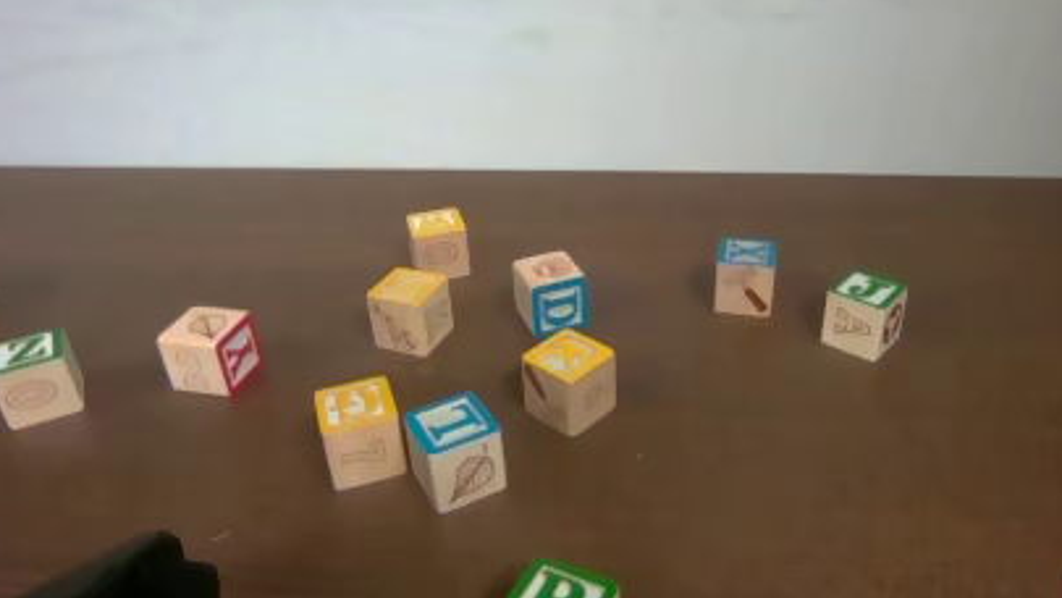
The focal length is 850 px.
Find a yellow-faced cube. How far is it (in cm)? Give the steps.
Pixel: (357, 410)
Endpoints: (350, 383), (373, 480)
Size in pixels = √((373 - 350)² + (480 - 383)²) = 100 px
Actual size ≈ 4.1 cm
Depth = focal length × actual size / size in pixels = 850 × 4.1 / 100 = 34.8 cm
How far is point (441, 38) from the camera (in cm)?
59.1
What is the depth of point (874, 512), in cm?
33.1
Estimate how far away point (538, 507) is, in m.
0.337
